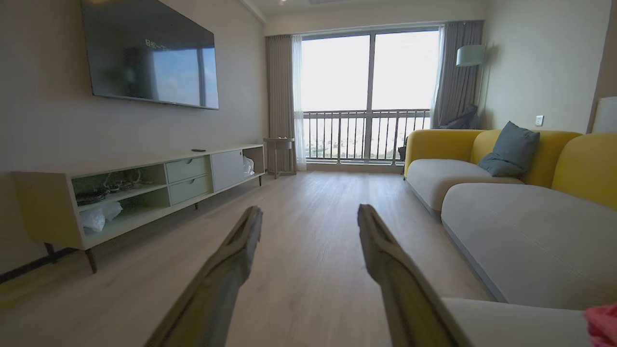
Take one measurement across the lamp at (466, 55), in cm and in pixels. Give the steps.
Physical size ≈ 31.8 cm
Edge pixels: (456, 56), (484, 54)
Apparent size = √((484 − 456)² + (56 − 54)²) = 28 px
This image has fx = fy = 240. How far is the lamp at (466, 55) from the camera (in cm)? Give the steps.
Distance = focal length × physical size ÷ apparent size = 240 × 31.8 ÷ 28 = 272.6 cm
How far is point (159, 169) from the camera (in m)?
1.469
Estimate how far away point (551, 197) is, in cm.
102.7
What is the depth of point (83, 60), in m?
1.280
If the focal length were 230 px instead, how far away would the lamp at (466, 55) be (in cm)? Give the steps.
Distance = focal length × physical size ÷ apparent size = 230 × 31.8 ÷ 28 = 261.2 cm
